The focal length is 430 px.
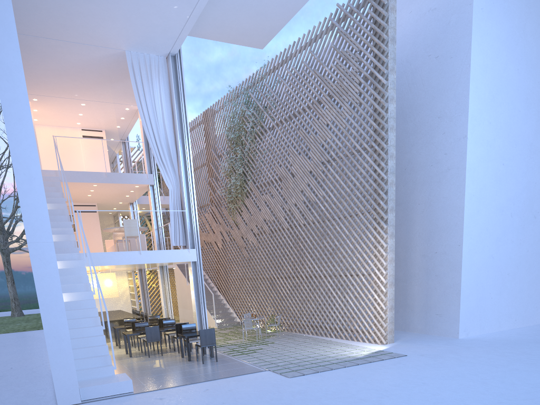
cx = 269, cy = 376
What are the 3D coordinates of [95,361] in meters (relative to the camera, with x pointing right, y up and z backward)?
(-1.76, 0.16, -4.38)

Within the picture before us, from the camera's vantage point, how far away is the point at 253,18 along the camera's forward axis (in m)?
5.15

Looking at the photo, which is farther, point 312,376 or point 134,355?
point 134,355

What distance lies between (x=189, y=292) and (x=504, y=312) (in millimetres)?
5967

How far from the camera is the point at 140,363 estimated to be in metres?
5.49

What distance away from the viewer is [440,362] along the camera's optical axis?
4.60 meters

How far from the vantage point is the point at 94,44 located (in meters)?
5.07

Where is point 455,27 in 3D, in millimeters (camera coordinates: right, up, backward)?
(2210, 4171, -5174)

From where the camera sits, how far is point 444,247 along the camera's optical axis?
19.1ft

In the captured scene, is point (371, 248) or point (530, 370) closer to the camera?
point (530, 370)

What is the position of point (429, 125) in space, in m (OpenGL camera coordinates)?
(2.10, 3.31, -5.72)

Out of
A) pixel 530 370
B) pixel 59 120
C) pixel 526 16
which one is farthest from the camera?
pixel 59 120

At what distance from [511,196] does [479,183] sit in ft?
2.22

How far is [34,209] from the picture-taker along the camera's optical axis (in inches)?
136

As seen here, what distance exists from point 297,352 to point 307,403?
7.13ft

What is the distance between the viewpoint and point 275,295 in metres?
7.57

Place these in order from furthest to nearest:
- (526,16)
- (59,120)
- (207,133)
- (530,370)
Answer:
(207,133)
(59,120)
(526,16)
(530,370)

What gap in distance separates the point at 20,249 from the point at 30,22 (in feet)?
38.7

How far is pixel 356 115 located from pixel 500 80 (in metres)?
1.81

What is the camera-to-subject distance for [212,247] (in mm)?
9203

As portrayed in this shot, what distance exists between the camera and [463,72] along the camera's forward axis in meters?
5.18

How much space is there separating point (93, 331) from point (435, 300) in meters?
4.50
